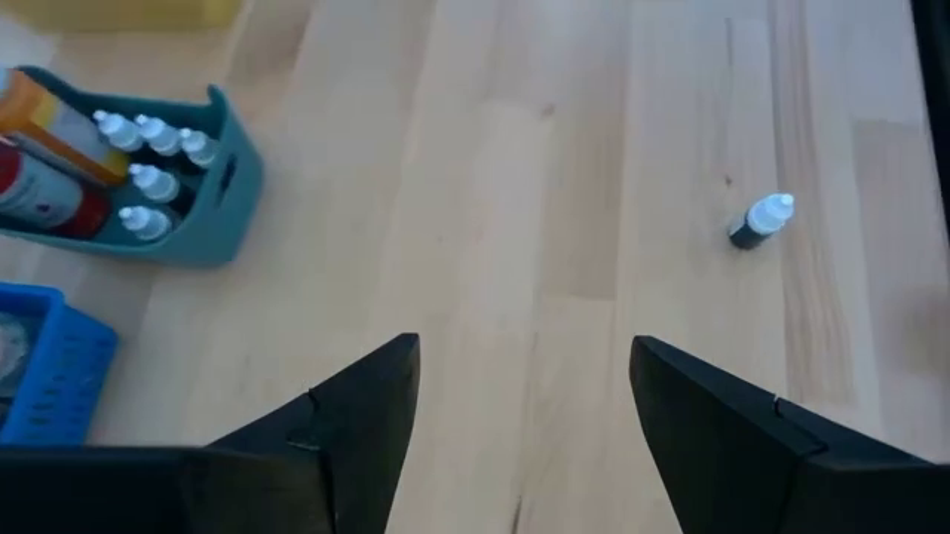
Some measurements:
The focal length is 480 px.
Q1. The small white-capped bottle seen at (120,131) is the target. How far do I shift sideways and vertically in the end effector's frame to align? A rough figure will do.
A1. Aligning the claw with the small white-capped bottle seen at (120,131) in the end effector's frame takes 0.22 metres to the left and 0.04 metres up.

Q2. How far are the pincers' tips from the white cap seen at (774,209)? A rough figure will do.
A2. About 0.20 metres from the white cap seen at (774,209).

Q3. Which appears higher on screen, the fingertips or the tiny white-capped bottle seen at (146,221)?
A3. The tiny white-capped bottle seen at (146,221) is higher in the shot.

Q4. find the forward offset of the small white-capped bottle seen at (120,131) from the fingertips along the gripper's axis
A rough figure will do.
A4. About 0.20 metres.

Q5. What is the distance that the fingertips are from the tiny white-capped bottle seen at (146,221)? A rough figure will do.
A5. roughly 0.25 metres

